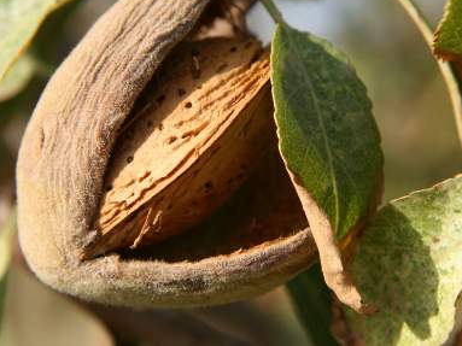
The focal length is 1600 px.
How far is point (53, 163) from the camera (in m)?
0.190
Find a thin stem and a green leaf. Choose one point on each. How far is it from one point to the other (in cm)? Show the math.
Thin stem: pixel (411, 13), depth ≈ 20.1 cm
Green leaf: pixel (327, 144), depth ≈ 18.8 cm
Gap across the image ≈ 2.0 cm
Depth gap = 20.1 - 18.8 = 1.3 cm
Total distance = √(gap across the image² + depth gap²) = √(2.0² + 1.3²) = 2.4 cm
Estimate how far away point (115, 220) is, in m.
0.189
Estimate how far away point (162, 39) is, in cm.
19.3
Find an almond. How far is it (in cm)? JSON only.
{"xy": [161, 156], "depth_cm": 19.0}
